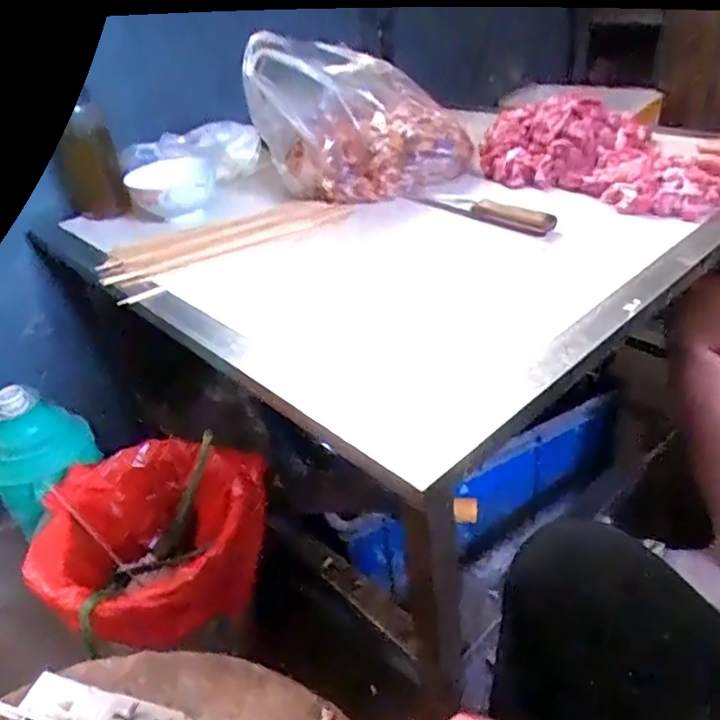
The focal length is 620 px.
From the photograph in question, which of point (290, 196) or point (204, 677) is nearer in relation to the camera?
point (204, 677)

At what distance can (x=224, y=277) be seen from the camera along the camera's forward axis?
0.962m

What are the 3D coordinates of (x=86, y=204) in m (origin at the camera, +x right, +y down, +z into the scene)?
(-0.424, -0.241, 0.967)

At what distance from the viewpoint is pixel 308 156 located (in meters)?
0.851

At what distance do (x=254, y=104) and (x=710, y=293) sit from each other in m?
0.616

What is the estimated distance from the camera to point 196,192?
0.884m

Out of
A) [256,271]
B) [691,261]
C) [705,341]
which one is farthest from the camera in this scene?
[256,271]

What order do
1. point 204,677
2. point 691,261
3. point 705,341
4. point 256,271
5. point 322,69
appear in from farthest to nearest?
point 256,271 → point 322,69 → point 705,341 → point 691,261 → point 204,677

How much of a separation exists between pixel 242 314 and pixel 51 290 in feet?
1.117

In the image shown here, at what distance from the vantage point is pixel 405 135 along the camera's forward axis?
2.876 feet

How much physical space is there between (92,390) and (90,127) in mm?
477

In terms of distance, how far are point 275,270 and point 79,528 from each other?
0.448 m

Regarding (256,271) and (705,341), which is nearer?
(705,341)

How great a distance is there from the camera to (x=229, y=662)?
0.537 metres

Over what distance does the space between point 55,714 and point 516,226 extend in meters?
0.686

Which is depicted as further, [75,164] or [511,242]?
[75,164]

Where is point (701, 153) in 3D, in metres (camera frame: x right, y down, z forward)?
(0.452, -0.273, 0.825)

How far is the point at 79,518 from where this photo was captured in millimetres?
808

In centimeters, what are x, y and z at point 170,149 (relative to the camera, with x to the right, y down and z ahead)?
(-29.1, -32.5, 96.0)

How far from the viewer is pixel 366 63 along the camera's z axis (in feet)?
2.783

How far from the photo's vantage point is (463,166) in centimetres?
89.5

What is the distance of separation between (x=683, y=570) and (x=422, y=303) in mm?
542

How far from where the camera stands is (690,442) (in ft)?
2.733
